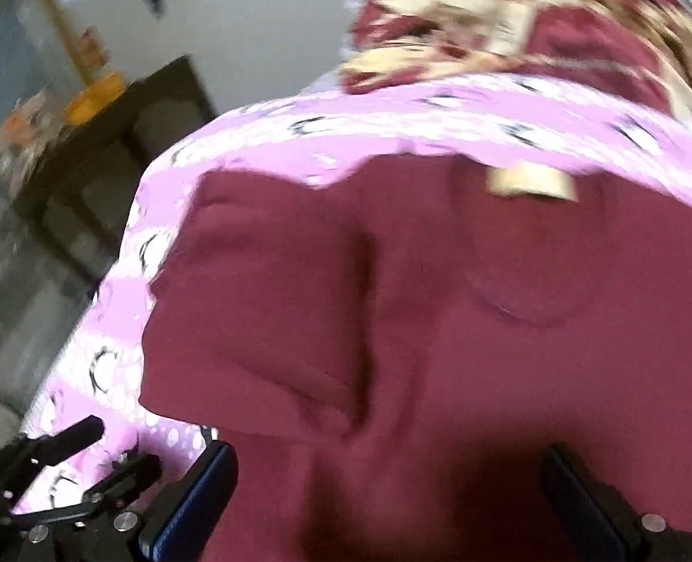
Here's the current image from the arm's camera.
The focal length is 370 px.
(1) What depth does the camera see point x=357, y=416 at? Tell me briefly.
Solution: Depth: 0.176 m.
(2) 0.4 m: is point x=205, y=390 farther than that from the camera? Write 1 for yes and 0 for no.
Solution: 0
(3) What's the distance to point x=469, y=416 from the camera position? Tell me briefly.
Solution: Depth: 0.159 m.
(4) How far does the camera sit from point x=596, y=346? Tell me briefly.
Solution: It's 0.145 m away.
(5) distance from camera to point x=105, y=265? Tell me briefly.
Solution: Roughly 1.833 m.
(6) In three-dimensional space, how far apart are point x=596, y=346 and point x=357, y=416? Tell me briefly.
Solution: My estimate is 0.127 m.
(7) what depth is point x=176, y=523 at
Tell me briefly.
Solution: That's 0.065 m.
(8) For this image, determine the depth of point x=398, y=363. Tell me briefly.
Solution: 0.183 m.
